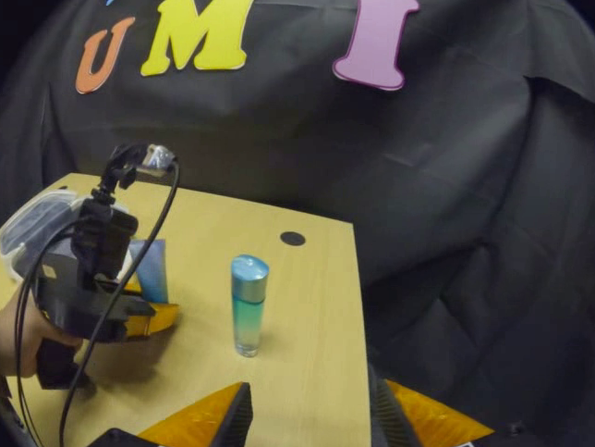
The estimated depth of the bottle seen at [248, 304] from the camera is 32.7 centimetres.
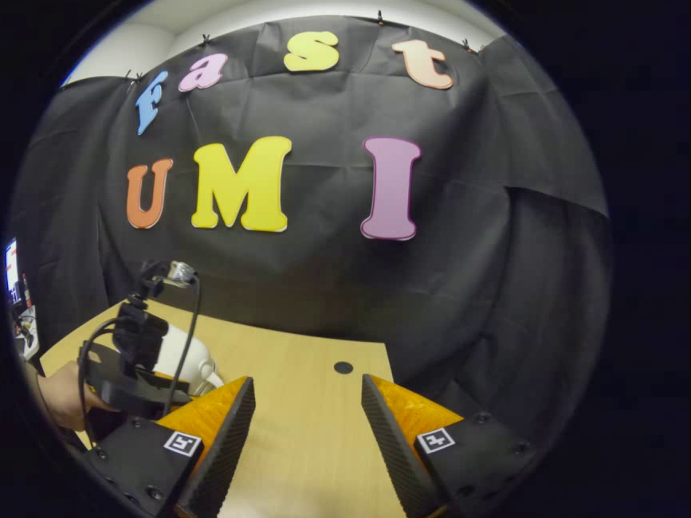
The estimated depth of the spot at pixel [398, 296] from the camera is 78.3 centimetres.
